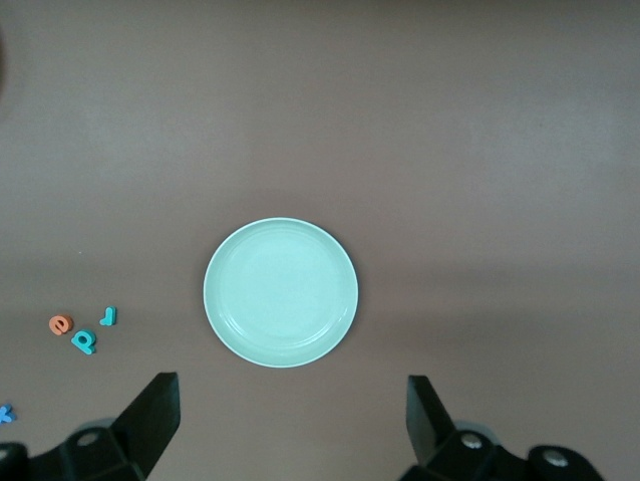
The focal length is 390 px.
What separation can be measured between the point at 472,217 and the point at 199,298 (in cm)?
38.3

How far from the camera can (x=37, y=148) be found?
496 mm

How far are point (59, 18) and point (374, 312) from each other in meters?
0.545

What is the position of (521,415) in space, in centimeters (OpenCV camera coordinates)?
(28.9, 25.1, 55.0)

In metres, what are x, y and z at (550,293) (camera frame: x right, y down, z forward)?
(0.318, 0.073, 0.530)

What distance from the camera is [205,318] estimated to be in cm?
52.9

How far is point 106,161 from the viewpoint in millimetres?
500

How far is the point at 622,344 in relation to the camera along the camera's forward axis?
54.0 centimetres

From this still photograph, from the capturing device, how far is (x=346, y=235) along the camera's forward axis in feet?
1.693

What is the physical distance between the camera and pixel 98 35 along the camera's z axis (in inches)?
18.90

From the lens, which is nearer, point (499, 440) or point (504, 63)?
point (504, 63)

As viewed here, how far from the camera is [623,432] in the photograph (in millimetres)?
554

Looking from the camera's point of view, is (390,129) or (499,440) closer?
(390,129)

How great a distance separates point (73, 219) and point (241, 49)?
0.310 metres

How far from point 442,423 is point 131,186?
497mm

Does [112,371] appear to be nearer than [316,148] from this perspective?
No

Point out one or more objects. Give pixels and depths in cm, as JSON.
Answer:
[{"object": "green plate", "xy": [280, 290], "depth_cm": 52.0}]

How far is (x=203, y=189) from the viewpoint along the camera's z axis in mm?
506
